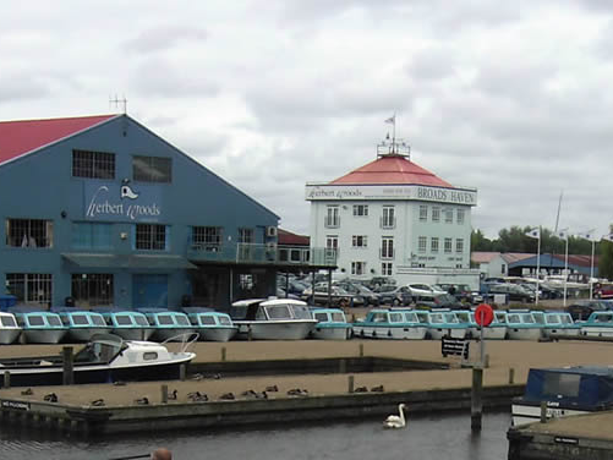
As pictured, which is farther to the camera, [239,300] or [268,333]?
[239,300]

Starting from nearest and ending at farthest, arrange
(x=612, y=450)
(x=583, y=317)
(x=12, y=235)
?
1. (x=612, y=450)
2. (x=12, y=235)
3. (x=583, y=317)

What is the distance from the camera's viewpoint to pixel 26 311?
5044 cm

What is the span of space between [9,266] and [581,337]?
78.2ft

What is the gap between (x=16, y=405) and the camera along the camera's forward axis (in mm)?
29084

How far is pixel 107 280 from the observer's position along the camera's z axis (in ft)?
194

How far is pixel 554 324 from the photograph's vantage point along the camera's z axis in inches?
2234

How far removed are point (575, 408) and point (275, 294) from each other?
40.1m

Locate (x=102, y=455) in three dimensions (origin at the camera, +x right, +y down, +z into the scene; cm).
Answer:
(-389, 430, 2579)

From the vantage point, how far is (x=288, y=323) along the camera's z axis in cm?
5179

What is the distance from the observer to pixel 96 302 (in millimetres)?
58930

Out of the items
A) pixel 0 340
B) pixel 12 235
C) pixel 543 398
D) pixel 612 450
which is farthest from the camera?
pixel 12 235

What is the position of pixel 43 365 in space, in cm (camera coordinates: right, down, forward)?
(-650, 334, 3351)

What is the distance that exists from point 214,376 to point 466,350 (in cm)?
838

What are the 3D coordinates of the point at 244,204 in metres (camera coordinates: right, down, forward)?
(-3.03, -1.22, 65.71)

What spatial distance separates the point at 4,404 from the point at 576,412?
40.0ft

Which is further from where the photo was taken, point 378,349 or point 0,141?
point 0,141

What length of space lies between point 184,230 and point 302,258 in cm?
603

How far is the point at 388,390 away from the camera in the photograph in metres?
32.7

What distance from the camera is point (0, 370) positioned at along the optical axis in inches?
1274

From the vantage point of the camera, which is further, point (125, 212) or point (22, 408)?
point (125, 212)

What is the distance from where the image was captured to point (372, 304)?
259ft

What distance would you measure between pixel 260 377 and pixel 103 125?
23.8m
